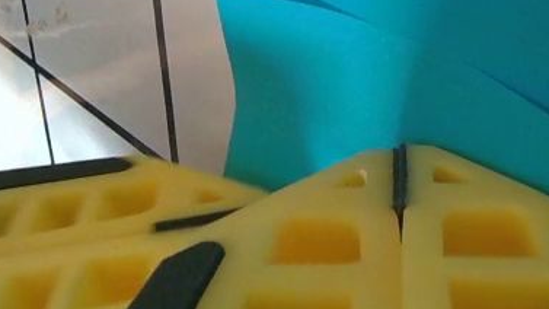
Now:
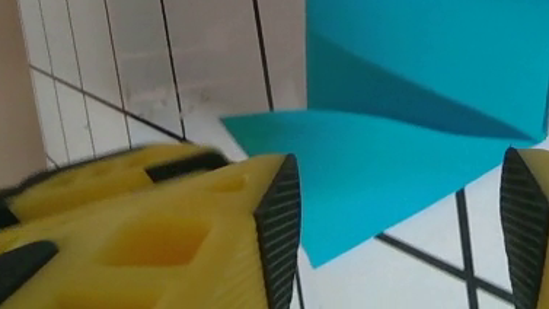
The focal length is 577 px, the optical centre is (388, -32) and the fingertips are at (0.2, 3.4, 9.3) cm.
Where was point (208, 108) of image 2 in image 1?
[66, 29]
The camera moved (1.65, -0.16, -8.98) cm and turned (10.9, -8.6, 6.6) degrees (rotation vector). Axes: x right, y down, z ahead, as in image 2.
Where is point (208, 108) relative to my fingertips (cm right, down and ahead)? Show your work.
In image 1: (66, 29)
Lens distortion: small
Corrected for the turn = (66, 29) rotated by (-10.9, 8.6, -6.6) degrees = (175, 167)
Disparity in y = 167 - 108 = 59 px
Pixels from centre = 167 - (-32) = 199 px
Depth = (focal length · move down - pixels from centre · move ahead) / disparity = (577 · (-0.16) - 199 · (-8.98)) / 59 = (-92.32 - (-1787.02)) / 59 = 1694.7 / 59 = 28.7 cm
Right of the camera = (x - centre x) · depth / focal length = (208 - 388) · 28.7 / 577 = -9.0 cm
Down from the camera = (y - centre y) · depth / focal length = (108 - (-32)) · 28.7 / 577 = 7.0 cm
From the fingertips = (right, down, depth) - fingertips = (-9.0, 7.0, 28.7) - (0.2, 3.4, 9.3) = (-9.2, 3.6, 19.4) cm
Between the fingers? no
